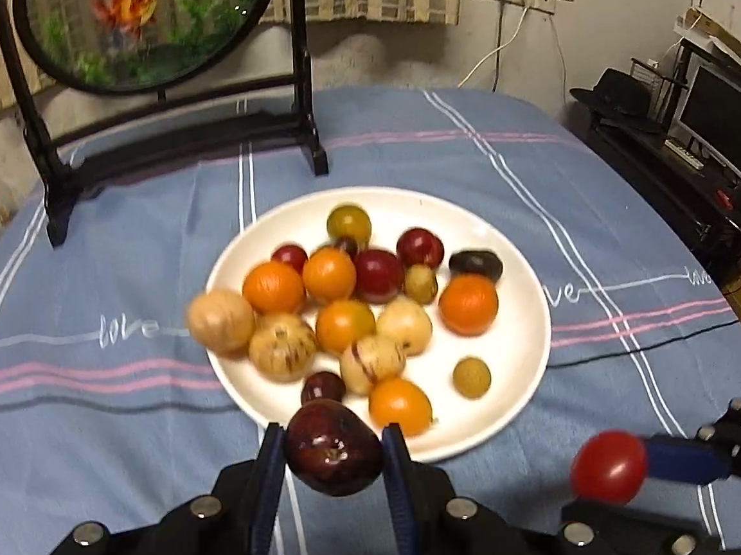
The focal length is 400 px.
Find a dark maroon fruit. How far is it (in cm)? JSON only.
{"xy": [332, 449], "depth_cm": 10.4}
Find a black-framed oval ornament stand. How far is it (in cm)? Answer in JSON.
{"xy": [152, 22], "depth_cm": 29.8}
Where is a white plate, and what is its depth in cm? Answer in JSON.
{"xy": [522, 285], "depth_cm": 28.9}
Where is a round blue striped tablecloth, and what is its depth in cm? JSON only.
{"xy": [88, 439], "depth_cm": 23.7}
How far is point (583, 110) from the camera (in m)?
1.055
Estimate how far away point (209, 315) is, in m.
0.234
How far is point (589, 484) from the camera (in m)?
0.106
